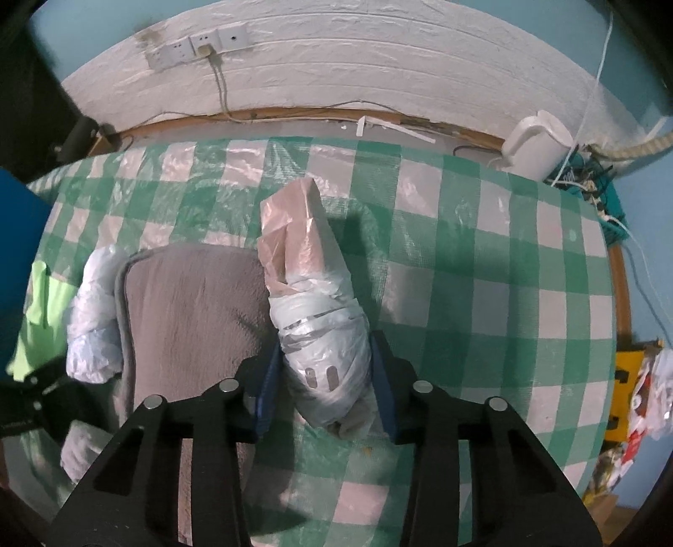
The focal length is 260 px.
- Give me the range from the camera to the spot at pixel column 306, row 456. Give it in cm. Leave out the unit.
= 12.9
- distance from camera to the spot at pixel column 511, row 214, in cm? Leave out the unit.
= 15.3
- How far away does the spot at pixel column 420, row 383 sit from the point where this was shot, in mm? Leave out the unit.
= 77
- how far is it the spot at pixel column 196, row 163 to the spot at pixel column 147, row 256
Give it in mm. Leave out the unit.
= 78
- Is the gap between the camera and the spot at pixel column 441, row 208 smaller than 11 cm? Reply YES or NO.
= NO.
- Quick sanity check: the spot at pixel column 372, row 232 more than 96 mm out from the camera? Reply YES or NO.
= YES.
